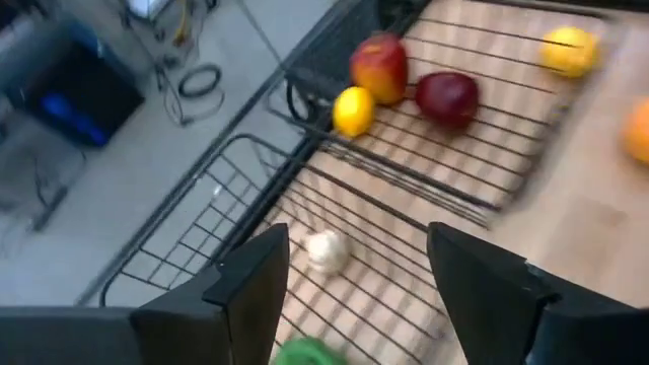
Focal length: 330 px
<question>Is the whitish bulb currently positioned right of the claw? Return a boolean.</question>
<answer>False</answer>
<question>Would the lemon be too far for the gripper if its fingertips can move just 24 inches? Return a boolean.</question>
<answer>False</answer>
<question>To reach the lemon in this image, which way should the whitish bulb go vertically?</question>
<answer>Up</answer>
